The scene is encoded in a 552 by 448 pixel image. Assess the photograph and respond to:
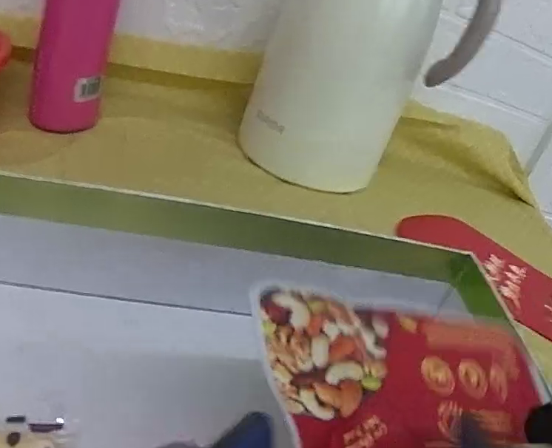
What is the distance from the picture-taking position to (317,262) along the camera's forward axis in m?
0.29

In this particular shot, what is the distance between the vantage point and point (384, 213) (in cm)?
46.6

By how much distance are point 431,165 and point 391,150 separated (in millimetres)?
52

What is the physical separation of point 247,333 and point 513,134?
1.531 feet

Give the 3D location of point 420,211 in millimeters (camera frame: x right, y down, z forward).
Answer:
(130, -13, 486)

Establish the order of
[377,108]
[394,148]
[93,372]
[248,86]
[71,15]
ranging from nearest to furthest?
[93,372] → [71,15] → [377,108] → [248,86] → [394,148]

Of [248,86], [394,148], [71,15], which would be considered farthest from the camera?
[394,148]

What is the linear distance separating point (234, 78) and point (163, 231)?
11.11 inches

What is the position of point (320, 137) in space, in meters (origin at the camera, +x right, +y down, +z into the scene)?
(0.034, -0.070, 0.442)

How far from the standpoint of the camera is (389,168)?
0.54m

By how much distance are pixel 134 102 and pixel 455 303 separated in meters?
0.34

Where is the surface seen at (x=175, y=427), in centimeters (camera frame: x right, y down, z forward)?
(-4.8, 9.0, 23.6)

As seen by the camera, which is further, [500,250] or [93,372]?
[500,250]

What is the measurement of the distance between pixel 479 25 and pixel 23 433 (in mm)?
378

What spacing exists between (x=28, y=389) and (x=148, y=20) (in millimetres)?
357

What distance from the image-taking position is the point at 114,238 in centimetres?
26.5

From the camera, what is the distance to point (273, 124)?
0.45 meters

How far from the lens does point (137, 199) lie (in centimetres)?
25.6

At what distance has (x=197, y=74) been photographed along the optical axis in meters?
0.50

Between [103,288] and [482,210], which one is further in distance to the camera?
[482,210]

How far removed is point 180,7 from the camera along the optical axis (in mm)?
474

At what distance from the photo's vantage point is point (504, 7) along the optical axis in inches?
20.29

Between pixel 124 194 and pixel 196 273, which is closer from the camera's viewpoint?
pixel 124 194
